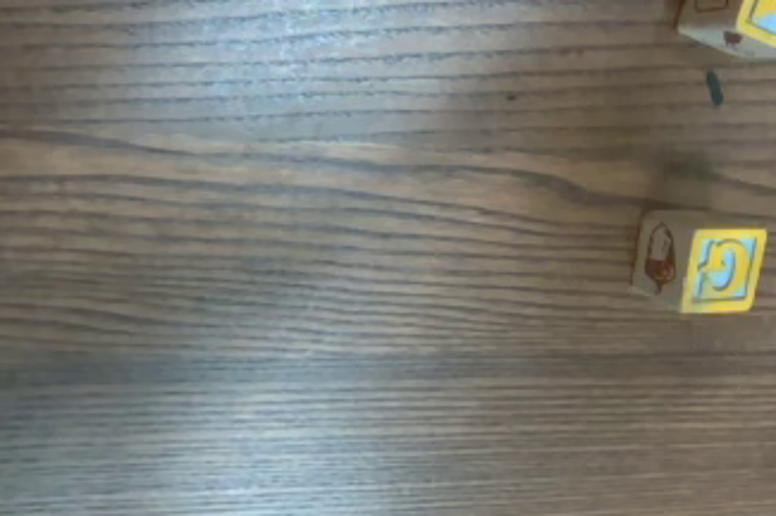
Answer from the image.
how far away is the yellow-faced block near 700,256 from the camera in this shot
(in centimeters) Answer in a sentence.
From the viewpoint of this photo, the yellow-faced block near 700,256 is 26.1 cm away.
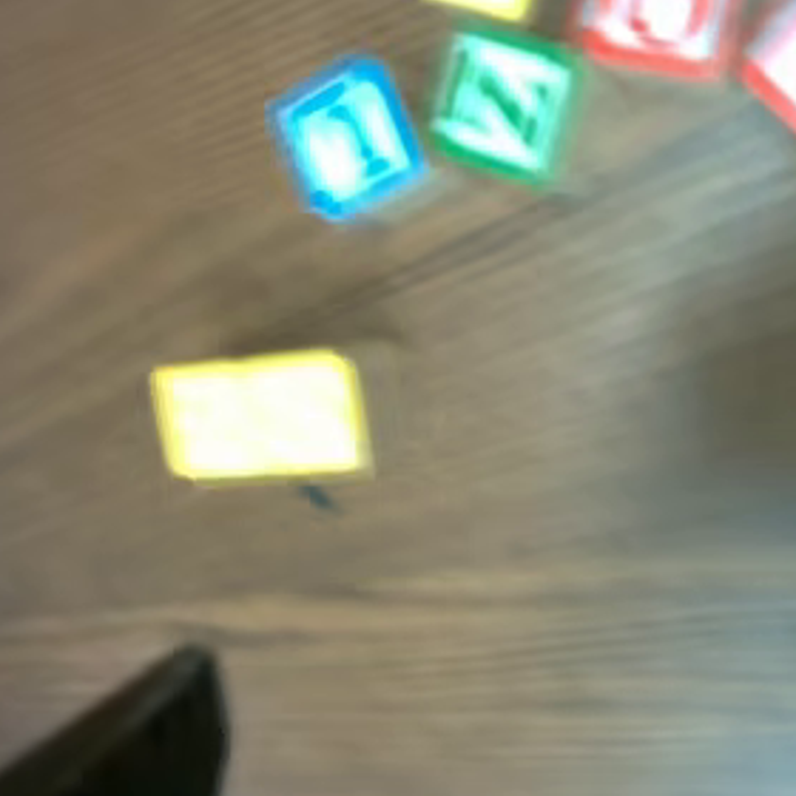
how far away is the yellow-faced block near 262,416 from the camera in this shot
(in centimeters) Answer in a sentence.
From the viewpoint of this photo, the yellow-faced block near 262,416 is 23.9 cm away.
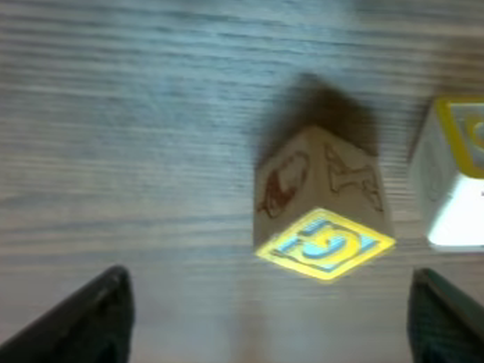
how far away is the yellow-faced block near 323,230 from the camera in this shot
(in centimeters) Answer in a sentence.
From the viewpoint of this photo, the yellow-faced block near 323,230 is 12.0 cm away.
